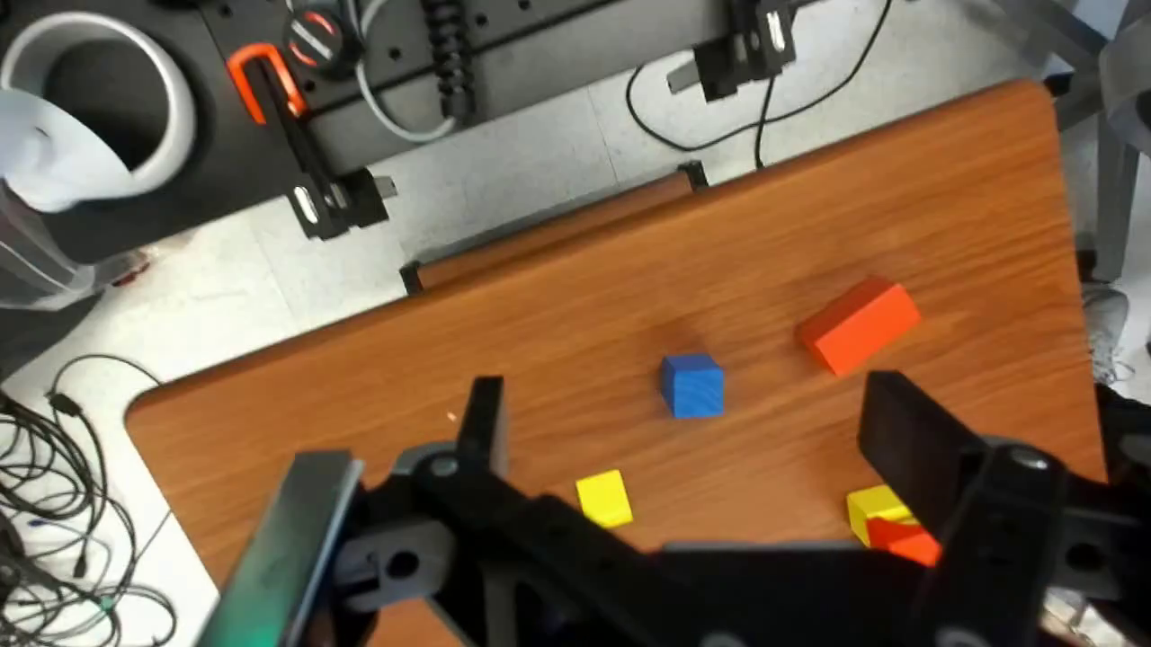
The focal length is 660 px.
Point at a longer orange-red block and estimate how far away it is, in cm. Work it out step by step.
Pixel: (863, 328)
Endpoints: (813, 357), (907, 291)
Size in pixels = sqrt((907 - 813)**2 + (357 - 291)**2) = 115 px
Physical size ~ 6.7 cm
Distance = focal length * physical size / size in pixels = 660 * 6.7 / 115 = 38.5 cm
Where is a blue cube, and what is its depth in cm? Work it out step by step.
Pixel: (694, 389)
Endpoints: (692, 354), (692, 418)
Size in pixels = 418 - 354 = 64 px
Physical size ~ 4.0 cm
Distance = focal length * physical size / size in pixels = 660 * 4.0 / 64 = 41.2 cm
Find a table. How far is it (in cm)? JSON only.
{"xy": [575, 341], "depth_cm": 41.7}
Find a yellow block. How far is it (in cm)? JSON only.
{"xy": [865, 504], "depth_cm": 44.8}
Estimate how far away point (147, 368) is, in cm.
126.0
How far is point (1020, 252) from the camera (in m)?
0.421
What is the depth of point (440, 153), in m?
1.165
